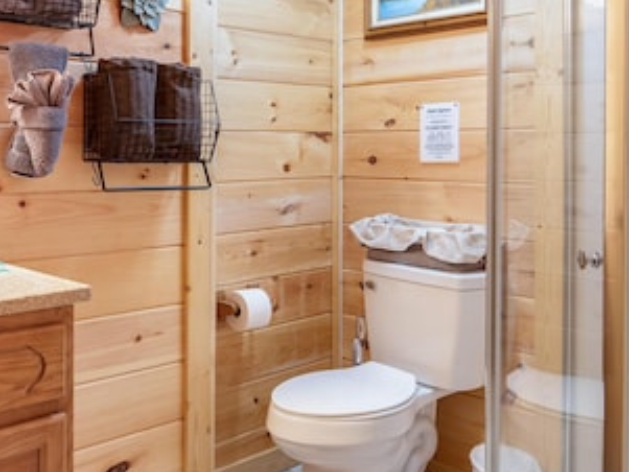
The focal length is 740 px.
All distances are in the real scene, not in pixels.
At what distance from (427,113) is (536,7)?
0.72 m

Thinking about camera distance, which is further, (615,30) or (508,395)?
(508,395)

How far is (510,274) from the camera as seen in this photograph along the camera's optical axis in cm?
191

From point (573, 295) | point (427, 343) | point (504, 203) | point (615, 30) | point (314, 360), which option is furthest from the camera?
point (314, 360)

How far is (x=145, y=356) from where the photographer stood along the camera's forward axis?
207 cm

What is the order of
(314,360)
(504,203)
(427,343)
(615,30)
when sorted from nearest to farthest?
(615,30) → (504,203) → (427,343) → (314,360)

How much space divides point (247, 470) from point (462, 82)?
1.50 meters

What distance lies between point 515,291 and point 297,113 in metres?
1.13

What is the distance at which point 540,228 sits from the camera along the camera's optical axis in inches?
71.9

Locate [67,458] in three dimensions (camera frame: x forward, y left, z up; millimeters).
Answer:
(1272, 446, -402)

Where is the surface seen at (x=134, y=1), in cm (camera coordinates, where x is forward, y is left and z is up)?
(197, 48, 62)

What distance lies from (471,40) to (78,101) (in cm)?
128

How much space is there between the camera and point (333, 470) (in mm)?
2083

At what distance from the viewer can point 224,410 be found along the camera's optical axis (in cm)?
250

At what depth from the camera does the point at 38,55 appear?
65.7 inches

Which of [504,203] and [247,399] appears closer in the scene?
[504,203]

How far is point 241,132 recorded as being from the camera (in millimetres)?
2485

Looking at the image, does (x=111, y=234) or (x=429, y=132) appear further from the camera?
(x=429, y=132)

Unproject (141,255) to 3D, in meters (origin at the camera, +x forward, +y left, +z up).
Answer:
(2.04, 0.49, -0.06)

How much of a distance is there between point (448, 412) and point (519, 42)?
1271 mm

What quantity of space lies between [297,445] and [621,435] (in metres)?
0.97

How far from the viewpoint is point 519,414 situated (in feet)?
6.16

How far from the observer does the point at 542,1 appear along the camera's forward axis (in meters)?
1.87
